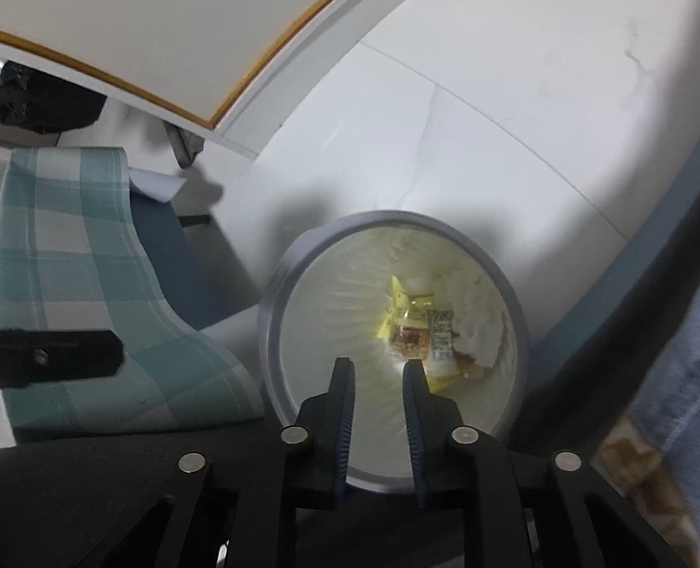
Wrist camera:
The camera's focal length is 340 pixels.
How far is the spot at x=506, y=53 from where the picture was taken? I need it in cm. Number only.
38.2
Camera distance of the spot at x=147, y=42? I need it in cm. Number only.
28.2
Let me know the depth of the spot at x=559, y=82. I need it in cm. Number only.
34.9
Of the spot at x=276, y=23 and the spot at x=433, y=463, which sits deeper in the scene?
spot at x=276, y=23
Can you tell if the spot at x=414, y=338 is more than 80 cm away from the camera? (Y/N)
N
